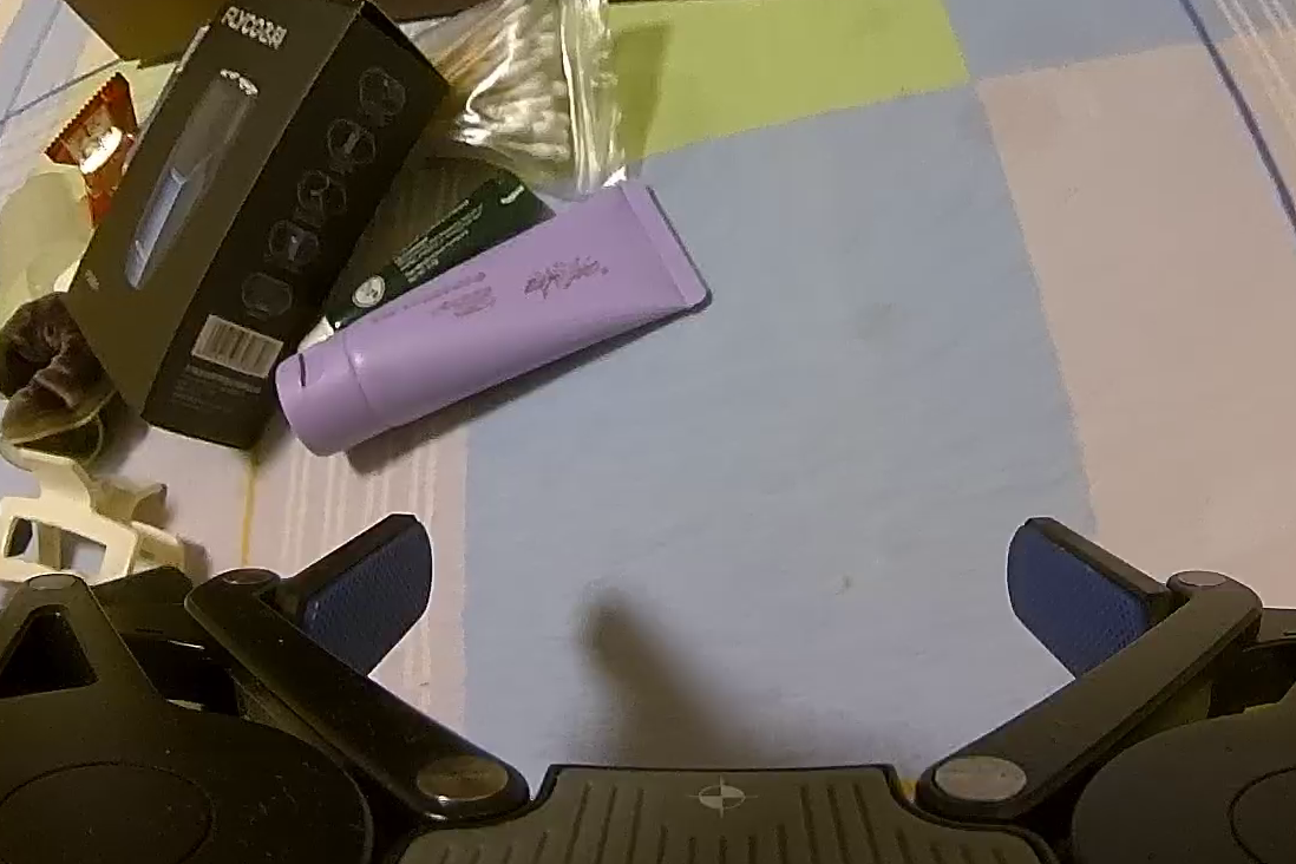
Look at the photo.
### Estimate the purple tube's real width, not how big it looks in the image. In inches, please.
1.3 inches.

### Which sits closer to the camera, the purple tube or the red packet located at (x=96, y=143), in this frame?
The purple tube.

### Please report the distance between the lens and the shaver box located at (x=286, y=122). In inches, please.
8.1 inches.

